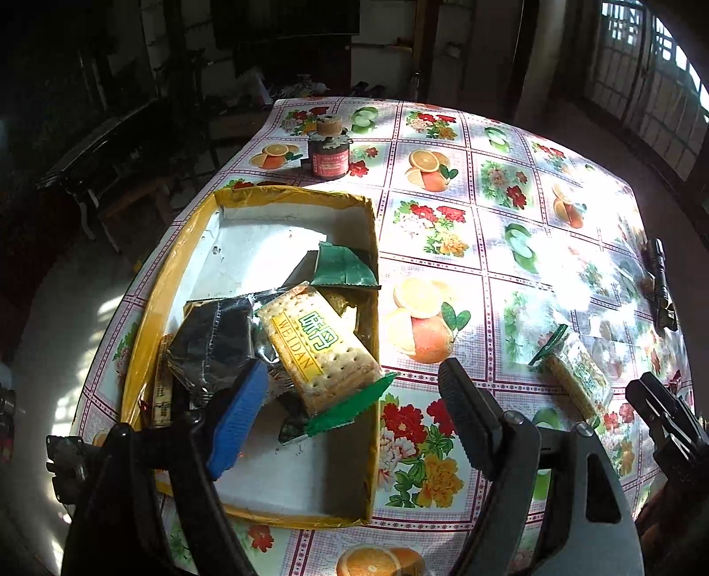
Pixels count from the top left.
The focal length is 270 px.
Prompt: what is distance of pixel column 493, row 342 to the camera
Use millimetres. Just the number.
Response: 224

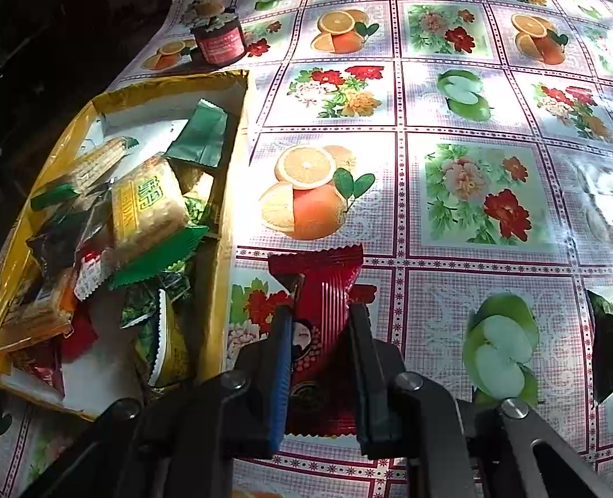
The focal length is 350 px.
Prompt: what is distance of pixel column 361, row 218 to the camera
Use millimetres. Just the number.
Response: 226

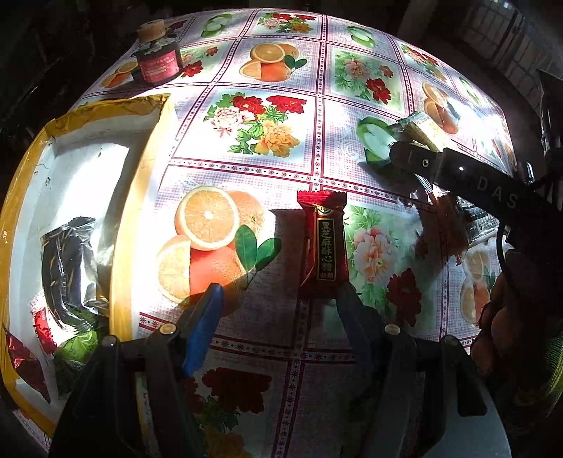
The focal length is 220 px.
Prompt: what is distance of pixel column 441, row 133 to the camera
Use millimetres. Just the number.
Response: 178

